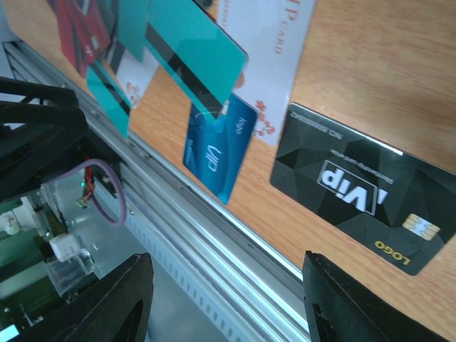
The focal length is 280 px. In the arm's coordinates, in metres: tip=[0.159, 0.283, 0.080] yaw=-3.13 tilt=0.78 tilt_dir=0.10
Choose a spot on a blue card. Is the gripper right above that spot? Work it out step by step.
Blue card: pixel (217, 142)
Where the gripper would land: (331, 185)
Error right in the image ~ -0.080 m
Error up in the image ~ -0.002 m
Image right, in the arm's axes = (cos(yaw), sin(yaw)) = (cos(-3.13), sin(-3.13)) = (-1.000, -0.012)
Image up, in the arm's axes = (-sin(yaw), cos(yaw)) = (0.012, -1.000)
Move = error right * image right + error up * image up = -0.080 * (-1.000, -0.012) + (-0.002) * (0.012, -1.000) = (0.080, 0.003) m
New position = tip + move = (0.159, 0.283) + (0.080, 0.003) = (0.239, 0.286) m
Distance to move = sqrt(0.080**2 + 0.003**2) = 0.080 m
Lined up (within 0.02 m)? 0.080 >= 0.02, so no
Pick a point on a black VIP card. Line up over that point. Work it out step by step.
Black VIP card: pixel (388, 199)
Where the gripper would land: (331, 185)
Error right in the image ~ 0.026 m
Error up in the image ~ 0.004 m
Image right, in the arm's axes = (cos(yaw), sin(yaw)) = (cos(-3.13), sin(-3.13)) = (-1.000, -0.012)
Image up, in the arm's axes = (-sin(yaw), cos(yaw)) = (0.012, -1.000)
Move = error right * image right + error up * image up = 0.026 * (-1.000, -0.012) + 0.004 * (0.012, -1.000) = (-0.026, -0.004) m
New position = tip + move = (0.159, 0.283) + (-0.026, -0.004) = (0.133, 0.279) m
Distance to move = sqrt((-0.026)**2 + (-0.004)**2) = 0.026 m
Lined up to begin with (within 0.02 m)? 0.026 >= 0.02, so no
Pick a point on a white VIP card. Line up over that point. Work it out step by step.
White VIP card: pixel (269, 28)
Where the gripper would land: (331, 185)
Error right in the image ~ -0.042 m
Error up in the image ~ 0.068 m
Image right, in the arm's axes = (cos(yaw), sin(yaw)) = (cos(-3.13), sin(-3.13)) = (-1.000, -0.012)
Image up, in the arm's axes = (-sin(yaw), cos(yaw)) = (0.012, -1.000)
Move = error right * image right + error up * image up = -0.042 * (-1.000, -0.012) + 0.068 * (0.012, -1.000) = (0.043, -0.067) m
New position = tip + move = (0.159, 0.283) + (0.043, -0.067) = (0.202, 0.216) m
Distance to move = sqrt(0.043**2 + (-0.067)**2) = 0.080 m
Lined up to begin with (within 0.02 m)? 0.080 >= 0.02, so no
